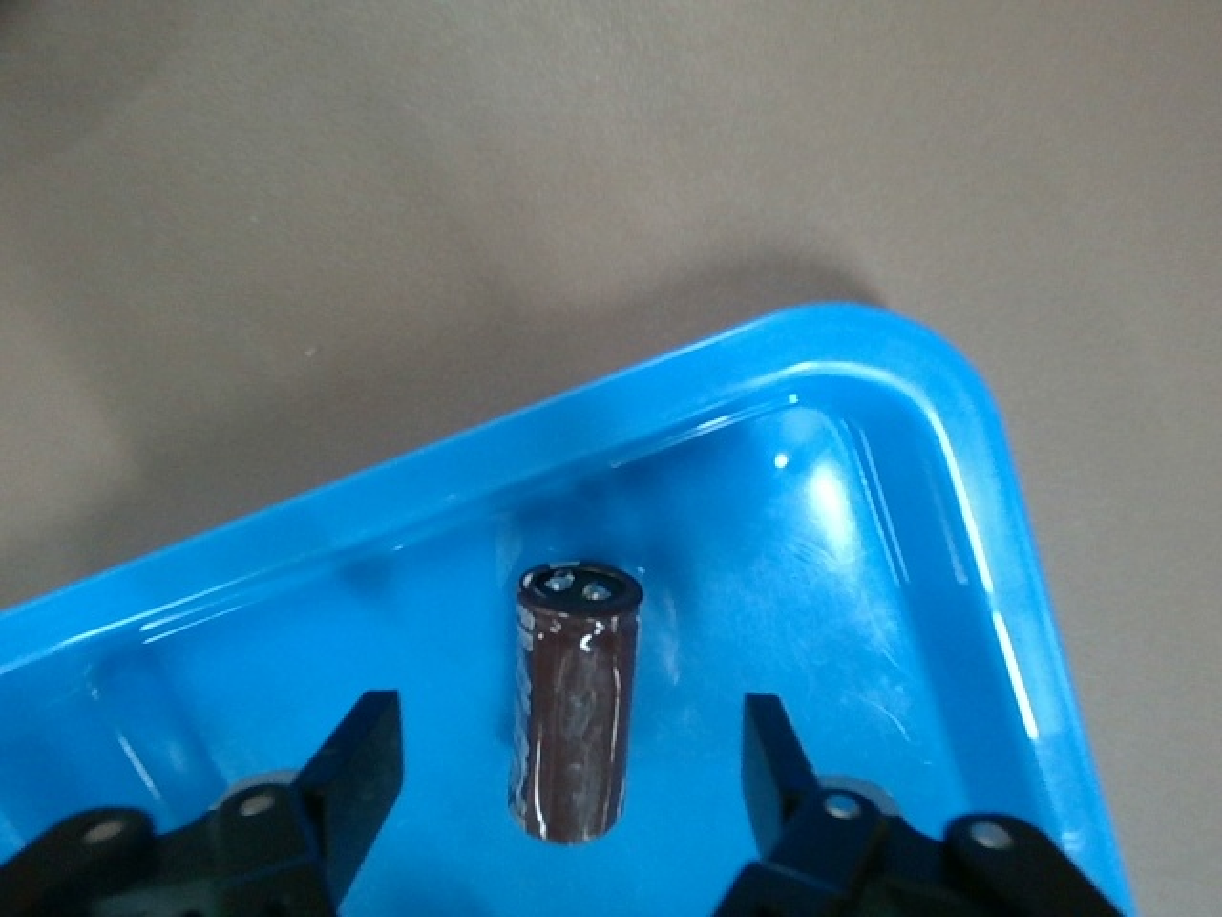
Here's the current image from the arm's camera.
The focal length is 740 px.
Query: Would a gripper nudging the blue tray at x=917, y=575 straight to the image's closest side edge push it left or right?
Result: right
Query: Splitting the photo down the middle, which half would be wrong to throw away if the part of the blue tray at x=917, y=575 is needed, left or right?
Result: right
